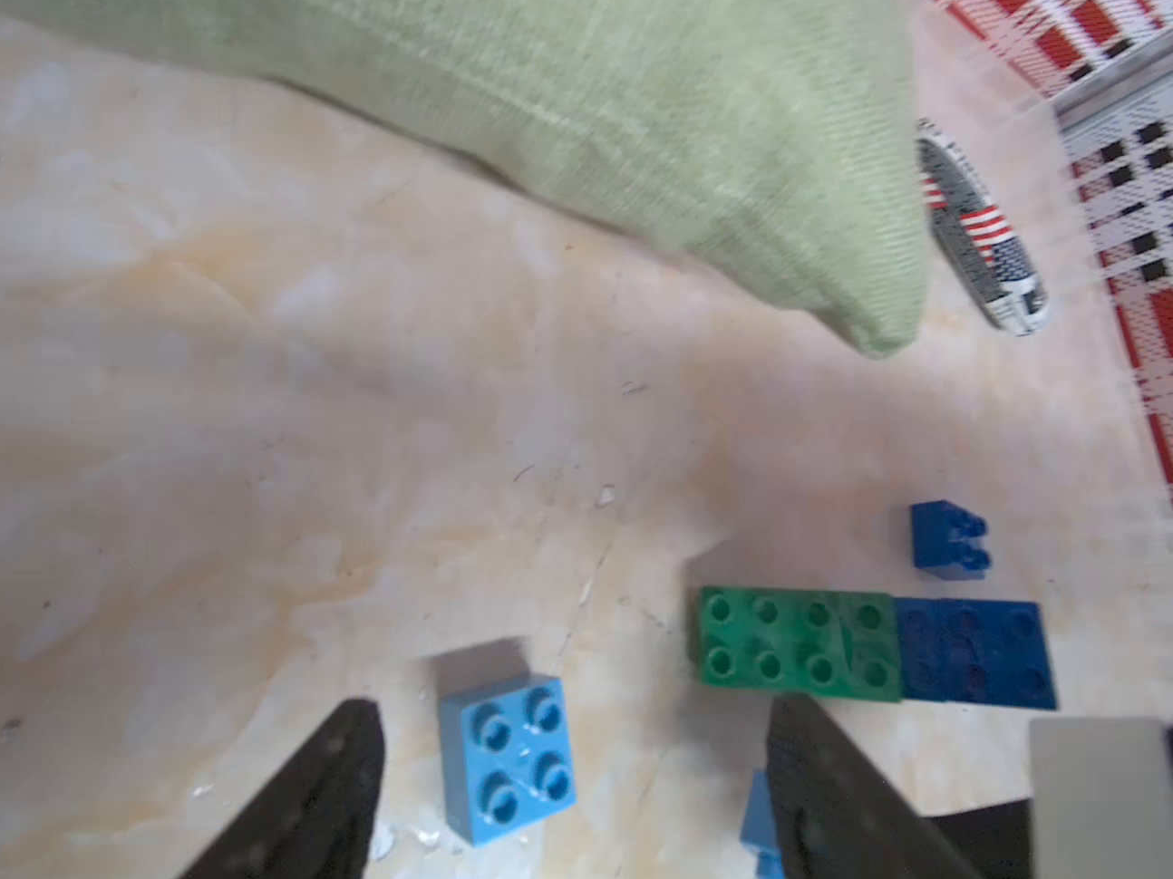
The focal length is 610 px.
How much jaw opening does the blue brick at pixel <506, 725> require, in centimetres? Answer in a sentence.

From the image, the width of the blue brick at pixel <506, 725> is estimated at 3.5 cm.

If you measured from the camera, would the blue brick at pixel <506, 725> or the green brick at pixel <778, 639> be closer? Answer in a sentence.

Out of the blue brick at pixel <506, 725> and the green brick at pixel <778, 639>, closest to the camera is the blue brick.

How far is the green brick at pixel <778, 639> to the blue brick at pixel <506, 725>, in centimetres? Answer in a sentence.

The actual distance between the green brick at pixel <778, 639> and the blue brick at pixel <506, 725> is close to 9.8 cm.

